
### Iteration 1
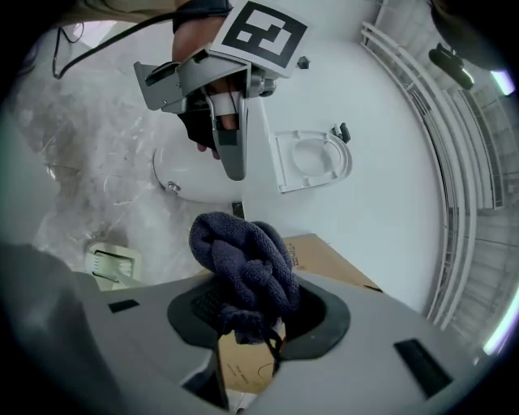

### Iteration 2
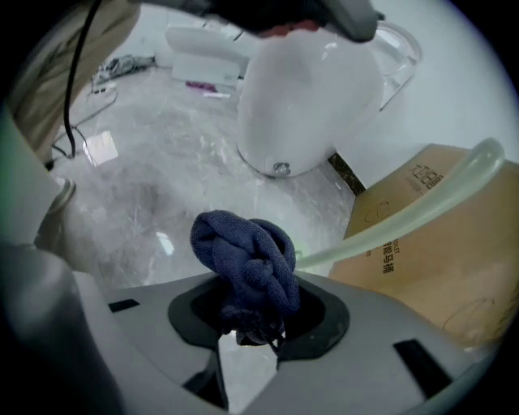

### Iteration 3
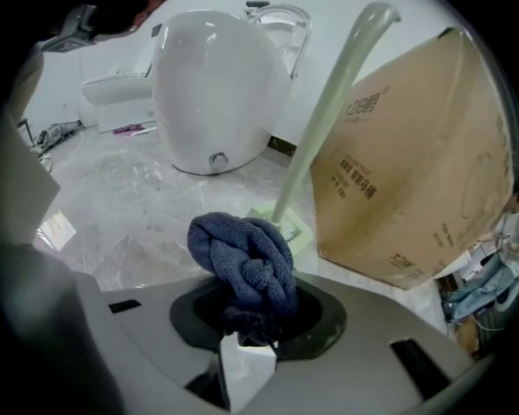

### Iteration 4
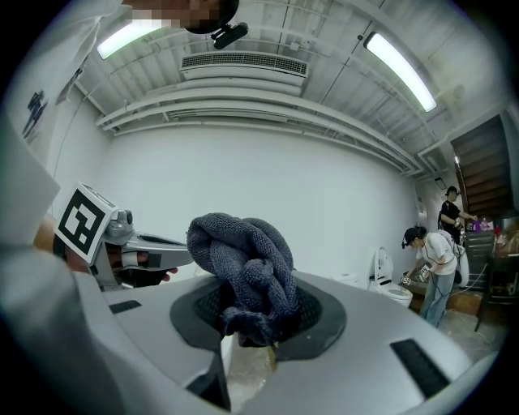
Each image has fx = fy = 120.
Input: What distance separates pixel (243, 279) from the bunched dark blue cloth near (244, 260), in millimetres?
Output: 13 mm
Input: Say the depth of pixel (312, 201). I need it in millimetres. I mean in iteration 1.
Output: 928 mm
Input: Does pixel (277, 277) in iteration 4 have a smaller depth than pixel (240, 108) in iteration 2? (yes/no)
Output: yes
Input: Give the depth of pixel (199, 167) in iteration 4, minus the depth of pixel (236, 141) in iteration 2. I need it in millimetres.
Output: 779 mm
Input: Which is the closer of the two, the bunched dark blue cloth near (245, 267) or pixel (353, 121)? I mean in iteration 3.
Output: the bunched dark blue cloth near (245, 267)
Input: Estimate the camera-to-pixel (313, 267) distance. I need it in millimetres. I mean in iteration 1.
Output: 395 mm
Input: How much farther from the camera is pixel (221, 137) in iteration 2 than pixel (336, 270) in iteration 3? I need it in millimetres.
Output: 154 mm
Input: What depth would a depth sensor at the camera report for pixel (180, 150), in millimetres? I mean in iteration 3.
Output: 297 mm
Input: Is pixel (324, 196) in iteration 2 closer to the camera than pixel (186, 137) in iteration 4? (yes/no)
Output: yes
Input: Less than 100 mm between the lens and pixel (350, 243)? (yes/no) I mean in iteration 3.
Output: no
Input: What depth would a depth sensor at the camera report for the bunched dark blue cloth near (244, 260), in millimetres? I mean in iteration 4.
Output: 78 mm
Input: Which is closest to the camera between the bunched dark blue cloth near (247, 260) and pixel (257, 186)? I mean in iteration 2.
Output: the bunched dark blue cloth near (247, 260)
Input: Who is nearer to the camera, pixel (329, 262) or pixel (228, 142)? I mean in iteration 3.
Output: pixel (329, 262)
